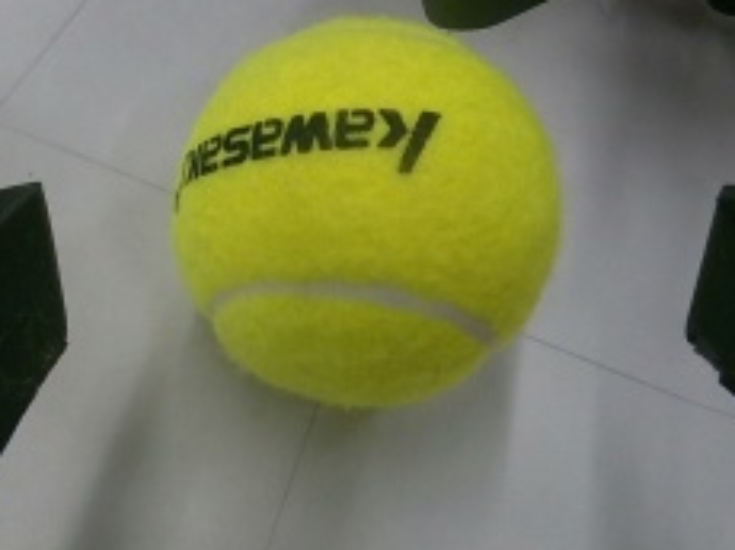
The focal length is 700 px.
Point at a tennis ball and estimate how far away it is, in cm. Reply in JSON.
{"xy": [369, 212], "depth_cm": 9.3}
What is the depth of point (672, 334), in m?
0.17
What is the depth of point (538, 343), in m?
0.16
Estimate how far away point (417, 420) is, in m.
0.14
